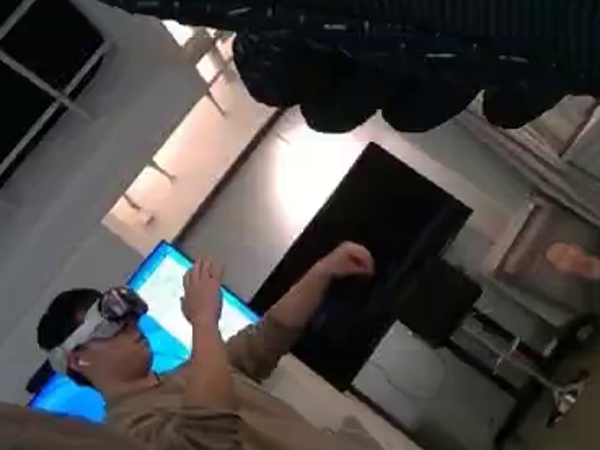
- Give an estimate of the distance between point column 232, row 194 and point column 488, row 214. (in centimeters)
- 149.0 cm
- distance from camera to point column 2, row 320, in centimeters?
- 334.4 cm
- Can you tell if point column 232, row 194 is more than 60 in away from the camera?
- yes
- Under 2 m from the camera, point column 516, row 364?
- no
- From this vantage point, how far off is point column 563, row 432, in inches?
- 116.0 in
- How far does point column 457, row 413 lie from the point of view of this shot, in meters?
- 3.499 m
